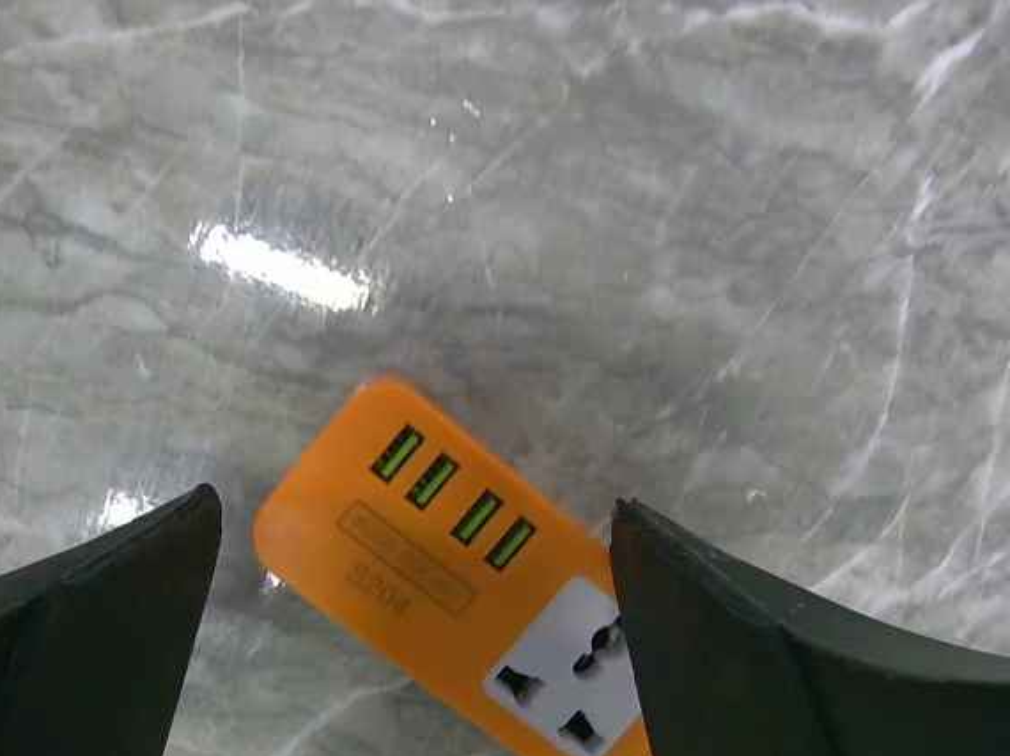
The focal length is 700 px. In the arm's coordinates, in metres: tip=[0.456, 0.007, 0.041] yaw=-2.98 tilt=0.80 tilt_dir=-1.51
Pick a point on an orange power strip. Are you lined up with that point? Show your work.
Orange power strip: pixel (397, 523)
Spot straight below the gripper: (413, 511)
Error right in the picture ≈ -0.003 m
Error up in the picture ≈ -0.002 m
Picture right, in the arm's axes = (cos(yaw), sin(yaw)) = (cos(-2.98), sin(-2.98)) = (-0.987, -0.161)
Picture up, in the arm's axes = (-sin(yaw), cos(yaw)) = (0.161, -0.987)
Move = error right × picture right + error up × picture up = -0.003 × (-0.987, -0.161) + (-0.002) × (0.161, -0.987) = (0.003, 0.002) m
New position = tip + move = (0.456, 0.007) + (0.003, 0.002) = (0.459, 0.009) m
Length of the move = √(0.003² + 0.002²) = 0.004 m
Lined up (within 0.02 m)? 0.004 < 0.02, so yes
